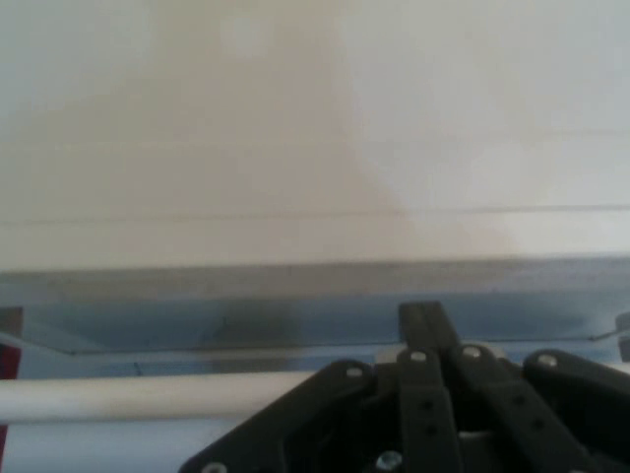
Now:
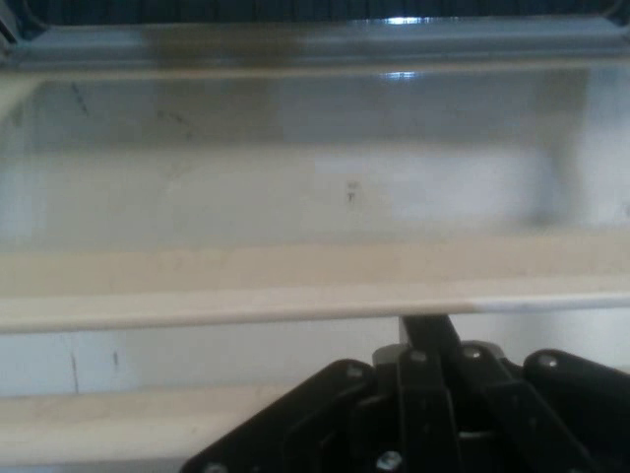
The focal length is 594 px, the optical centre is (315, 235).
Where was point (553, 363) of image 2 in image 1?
on the gripper
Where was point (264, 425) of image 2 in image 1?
on the gripper
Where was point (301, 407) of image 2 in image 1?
on the gripper
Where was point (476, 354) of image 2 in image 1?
on the gripper
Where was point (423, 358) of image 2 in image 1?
on the gripper
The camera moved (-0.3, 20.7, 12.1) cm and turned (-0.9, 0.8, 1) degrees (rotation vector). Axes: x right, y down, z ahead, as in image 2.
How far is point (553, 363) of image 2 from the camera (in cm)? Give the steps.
Match in image 1: it moves with the camera, so can't triangulate
Estimated depth ≈ 13.4 cm
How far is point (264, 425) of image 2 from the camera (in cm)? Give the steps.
Match in image 1: it moves with the camera, so can't triangulate
Estimated depth ≈ 11.2 cm
